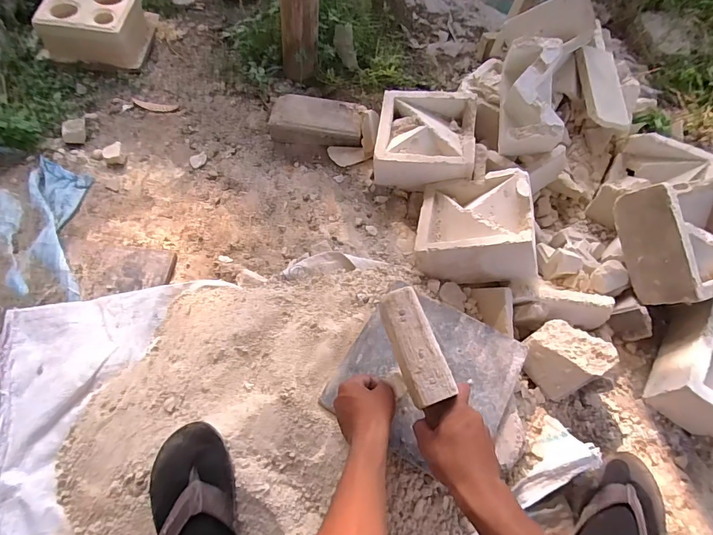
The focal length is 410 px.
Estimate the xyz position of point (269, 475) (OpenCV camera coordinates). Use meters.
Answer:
(-0.120, 0.285, 0.564)

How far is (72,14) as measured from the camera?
103.2cm

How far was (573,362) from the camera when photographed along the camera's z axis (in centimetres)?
63.6

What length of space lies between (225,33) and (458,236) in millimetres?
925

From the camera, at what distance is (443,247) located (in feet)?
2.38

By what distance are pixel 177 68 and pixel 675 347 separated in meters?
1.30

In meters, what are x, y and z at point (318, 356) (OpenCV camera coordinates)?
(-0.059, 0.137, 0.636)

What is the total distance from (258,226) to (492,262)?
46.3 cm

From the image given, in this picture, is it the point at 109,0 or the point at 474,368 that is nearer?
the point at 474,368

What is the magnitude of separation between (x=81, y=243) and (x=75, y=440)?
1.220ft

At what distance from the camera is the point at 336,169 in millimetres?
922

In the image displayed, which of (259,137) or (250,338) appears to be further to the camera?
(259,137)

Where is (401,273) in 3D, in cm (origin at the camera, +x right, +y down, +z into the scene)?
(8.5, 1.2, 76.8)

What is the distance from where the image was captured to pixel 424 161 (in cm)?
81.5

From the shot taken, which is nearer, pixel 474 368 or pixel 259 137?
pixel 474 368

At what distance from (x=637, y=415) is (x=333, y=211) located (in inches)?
25.97

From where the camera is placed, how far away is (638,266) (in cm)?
72.5

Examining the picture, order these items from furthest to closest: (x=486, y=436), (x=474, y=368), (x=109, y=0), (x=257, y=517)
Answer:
(x=109, y=0)
(x=474, y=368)
(x=257, y=517)
(x=486, y=436)

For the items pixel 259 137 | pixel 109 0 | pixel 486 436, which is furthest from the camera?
pixel 109 0

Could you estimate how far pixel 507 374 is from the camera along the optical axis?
63.4 cm

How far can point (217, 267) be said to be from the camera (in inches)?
31.16

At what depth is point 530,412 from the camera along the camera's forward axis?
0.68 metres

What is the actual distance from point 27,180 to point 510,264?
96.9 cm
